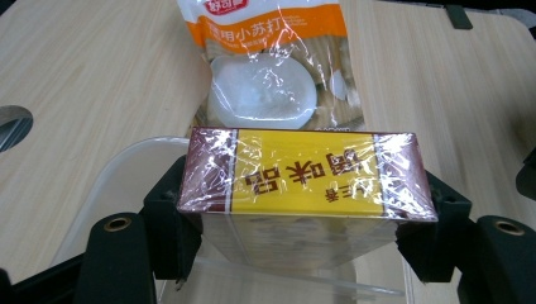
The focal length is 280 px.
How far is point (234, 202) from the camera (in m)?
0.065
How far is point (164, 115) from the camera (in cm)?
24.0
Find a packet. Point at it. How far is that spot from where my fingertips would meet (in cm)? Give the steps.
Where the fingertips would meet: at (291, 170), depth: about 11.4 cm
Packet: at (302, 198), depth: about 6.6 cm
Forward = object depth - fingertip depth = 6.6 - 11.4 = -4.8 cm
Right of the fingertips: about -0.1 cm
Down from the fingertips: about 0.3 cm
Distance = sqrt(forward^2 + right^2 + down^2) = sqrt((-4.8)^2 + (-0.1)^2 + 0.3^2) = 4.8 cm
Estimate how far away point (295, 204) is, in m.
0.065
